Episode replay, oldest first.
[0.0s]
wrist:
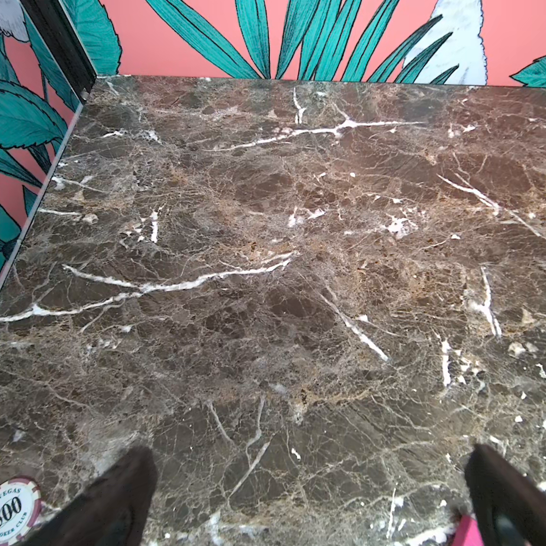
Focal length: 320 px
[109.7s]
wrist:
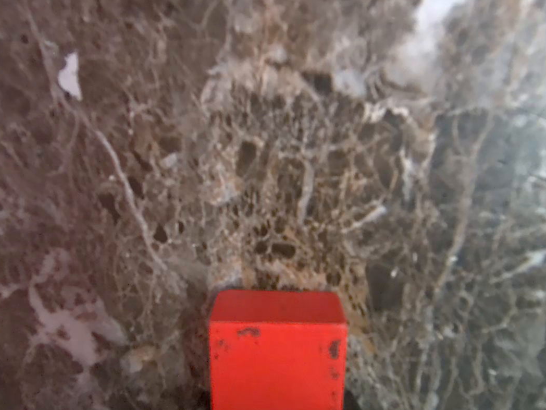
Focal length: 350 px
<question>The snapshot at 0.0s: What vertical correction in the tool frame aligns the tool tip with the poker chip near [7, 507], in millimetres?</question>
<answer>155 mm down.</answer>
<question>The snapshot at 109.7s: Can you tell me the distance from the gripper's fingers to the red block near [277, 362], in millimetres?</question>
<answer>27 mm from the fingertips.</answer>
